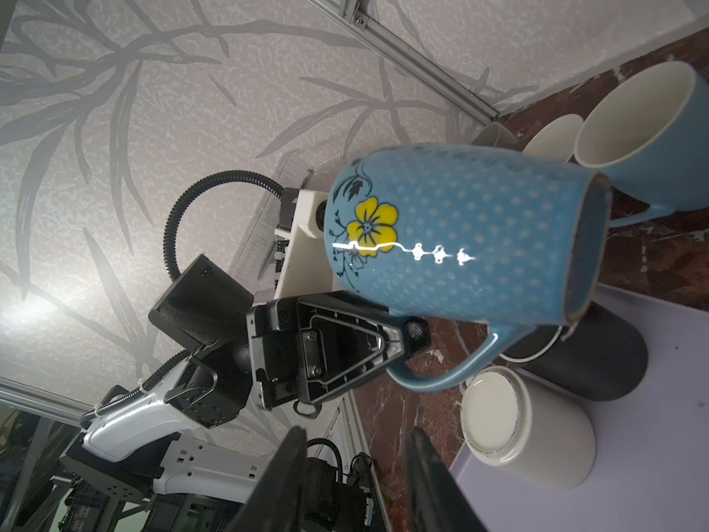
Dragging both straight at the camera, does the black mug at pixel (591, 357) reach it before the flower-painted blue mug at pixel (464, 233)?
A: yes
B: no
Answer: B: no
Pulling the flower-painted blue mug at pixel (464, 233) to centre it in the picture: is the leading edge its left or right side?
A: right
B: left
Answer: B: left
Suppose the right side of the image were blacked out. Would the flower-painted blue mug at pixel (464, 233) be hidden?
A: no
B: yes
Answer: B: yes
If objects in the photo were listed from top to bottom, which of the flower-painted blue mug at pixel (464, 233) or the black mug at pixel (591, 357) would come later?
A: the flower-painted blue mug
B: the black mug
Answer: B: the black mug
Would it be wrong to say the black mug at pixel (591, 357) is in the left half of the picture?
A: yes
B: no
Answer: A: yes
